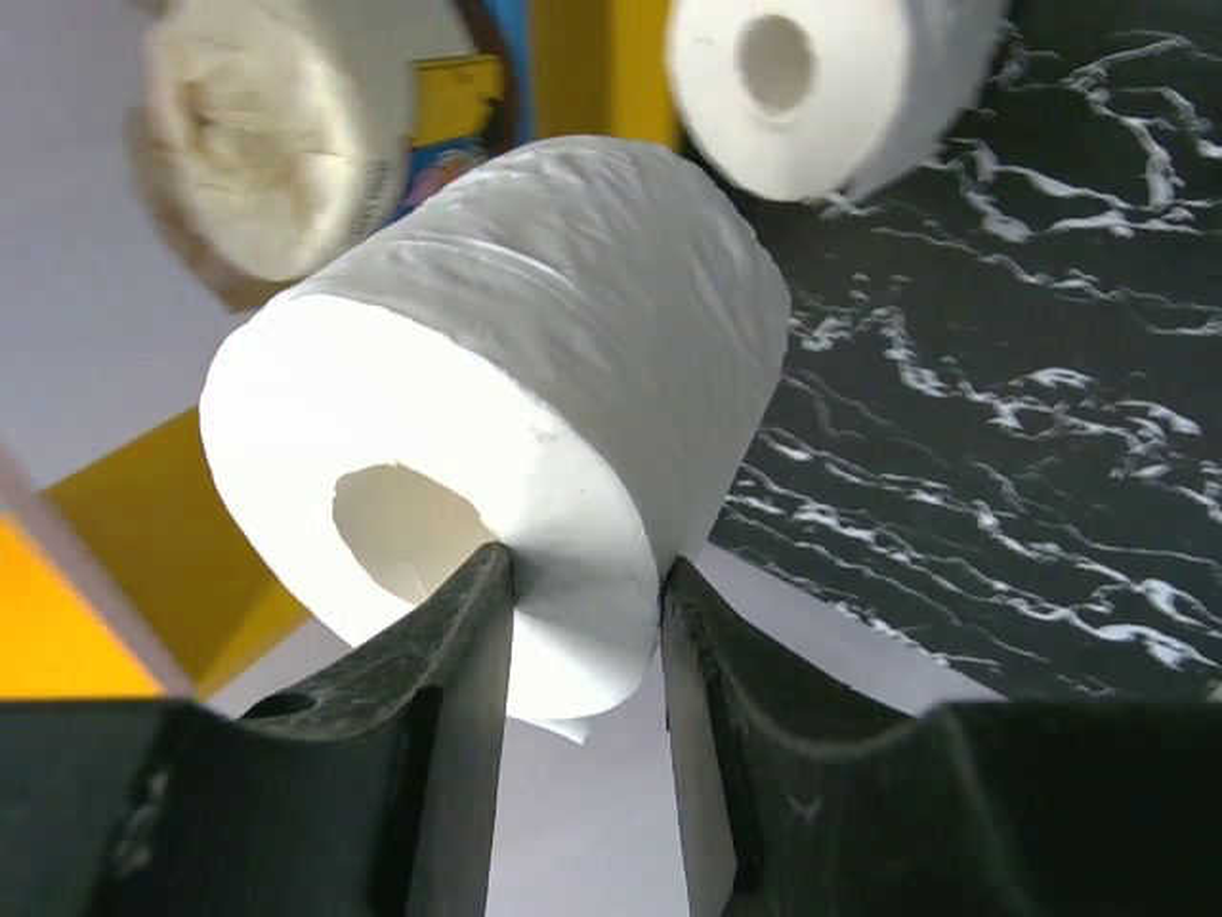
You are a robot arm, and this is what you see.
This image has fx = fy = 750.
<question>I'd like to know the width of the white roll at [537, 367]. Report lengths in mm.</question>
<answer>87 mm</answer>
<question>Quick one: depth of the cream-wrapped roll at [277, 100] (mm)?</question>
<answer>269 mm</answer>
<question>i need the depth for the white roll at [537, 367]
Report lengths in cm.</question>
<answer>11.3 cm</answer>
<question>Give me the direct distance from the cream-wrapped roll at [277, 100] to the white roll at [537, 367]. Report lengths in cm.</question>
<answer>22.3 cm</answer>
